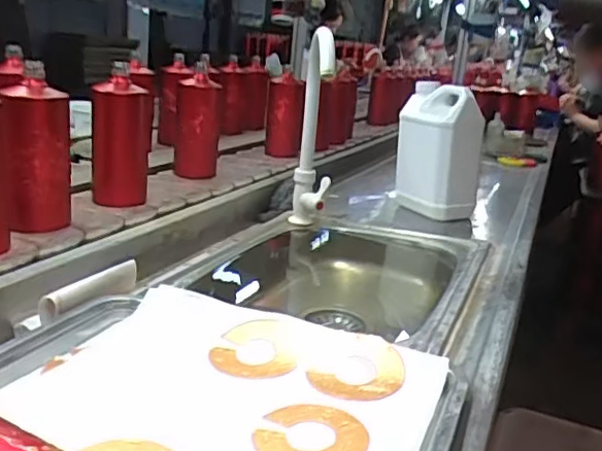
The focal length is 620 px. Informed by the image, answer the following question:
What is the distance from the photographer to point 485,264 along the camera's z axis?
864mm

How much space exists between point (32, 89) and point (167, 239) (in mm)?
265

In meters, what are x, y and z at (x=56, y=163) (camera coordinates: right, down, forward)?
(-0.321, -0.082, 0.832)

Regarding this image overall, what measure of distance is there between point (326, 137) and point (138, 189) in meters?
0.618

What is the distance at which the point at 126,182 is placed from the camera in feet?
3.914

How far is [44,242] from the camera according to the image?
785mm

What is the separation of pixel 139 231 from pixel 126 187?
1.325 feet

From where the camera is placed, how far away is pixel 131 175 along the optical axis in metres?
1.176

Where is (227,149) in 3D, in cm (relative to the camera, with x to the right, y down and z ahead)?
(-17.4, -17.9, 148.3)

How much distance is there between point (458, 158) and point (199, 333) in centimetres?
62.7

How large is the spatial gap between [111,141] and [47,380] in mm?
630

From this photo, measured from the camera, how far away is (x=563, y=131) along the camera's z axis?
2705 millimetres

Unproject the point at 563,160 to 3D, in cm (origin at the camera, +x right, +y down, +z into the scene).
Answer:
(114.7, -28.6, 268.3)

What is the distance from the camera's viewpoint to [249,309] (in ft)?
2.030

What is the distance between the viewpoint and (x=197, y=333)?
2.014 feet

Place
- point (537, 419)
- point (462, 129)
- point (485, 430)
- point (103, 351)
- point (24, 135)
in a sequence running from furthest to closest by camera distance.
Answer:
point (537, 419)
point (462, 129)
point (24, 135)
point (103, 351)
point (485, 430)

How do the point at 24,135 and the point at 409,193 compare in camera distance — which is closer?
the point at 24,135

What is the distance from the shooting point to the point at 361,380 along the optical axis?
1.746 ft

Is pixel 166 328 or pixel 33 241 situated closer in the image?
pixel 166 328

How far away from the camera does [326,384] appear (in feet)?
1.727

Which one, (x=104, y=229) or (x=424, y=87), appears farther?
(x=424, y=87)

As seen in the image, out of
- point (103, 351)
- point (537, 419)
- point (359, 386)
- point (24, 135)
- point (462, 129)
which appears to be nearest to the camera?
point (359, 386)

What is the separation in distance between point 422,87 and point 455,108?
99 mm
